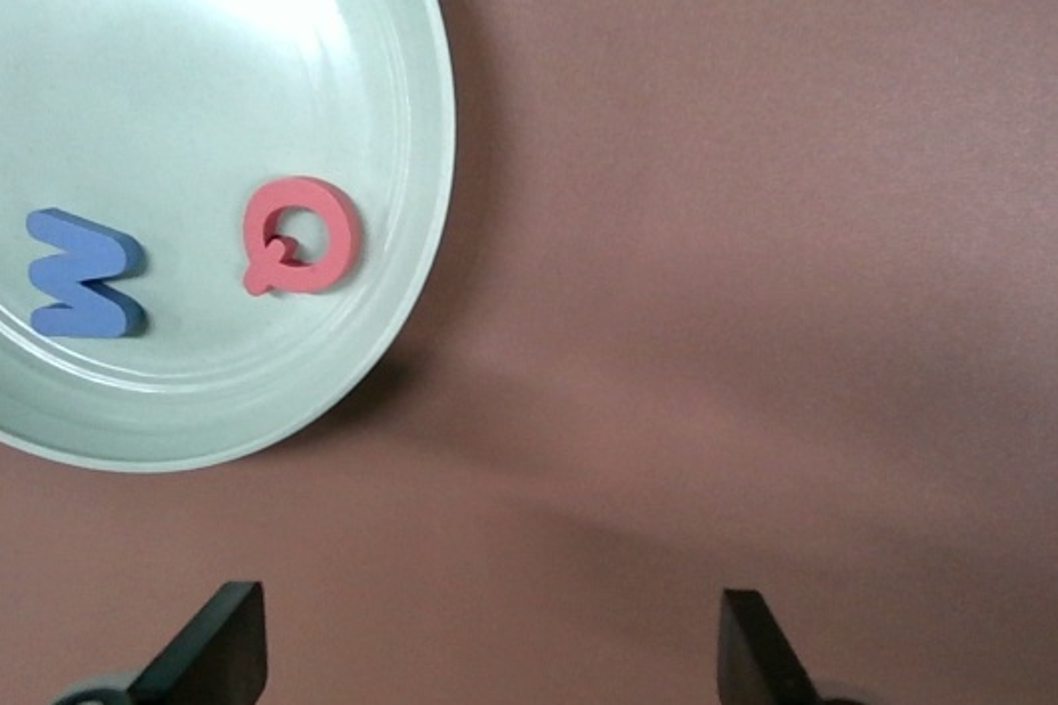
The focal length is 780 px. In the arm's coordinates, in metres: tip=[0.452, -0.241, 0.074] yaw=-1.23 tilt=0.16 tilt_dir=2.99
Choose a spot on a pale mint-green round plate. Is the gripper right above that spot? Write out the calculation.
Pale mint-green round plate: pixel (148, 36)
Where the gripper would land: (529, 472)
Offset right in the picture ≈ -0.105 m
Offset up in the picture ≈ 0.133 m
Picture right, in the arm's axes = (cos(yaw), sin(yaw)) = (cos(-1.23), sin(-1.23)) = (0.334, -0.942)
Picture up, in the arm's axes = (-sin(yaw), cos(yaw)) = (0.942, 0.334)
Move = offset right * picture right + offset up * picture up = -0.105 * (0.334, -0.942) + 0.133 * (0.942, 0.334) = (0.090, 0.143) m
Target = tip + move = (0.452, -0.241) + (0.090, 0.143) = (0.542, -0.098) m
Length of the move = sqrt(0.090^2 + 0.143^2) = 0.169 m
Lined up (within 0.02 m)? 0.169 >= 0.02, so no
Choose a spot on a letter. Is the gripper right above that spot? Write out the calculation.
Letter: pixel (94, 255)
Where the gripper would land: (529, 472)
Offset right in the picture ≈ -0.125 m
Offset up in the picture ≈ 0.072 m
Picture right, in the arm's axes = (cos(yaw), sin(yaw)) = (cos(-1.23), sin(-1.23)) = (0.334, -0.942)
Picture up, in the arm's axes = (-sin(yaw), cos(yaw)) = (0.942, 0.334)
Move = offset right * picture right + offset up * picture up = -0.125 * (0.334, -0.942) + 0.072 * (0.942, 0.334) = (0.026, 0.142) m
Target = tip + move = (0.452, -0.241) + (0.026, 0.142) = (0.478, -0.099) m
Length of the move = sqrt(0.026^2 + 0.142^2) = 0.144 m
Lined up (within 0.02 m)? 0.144 >= 0.02, so no
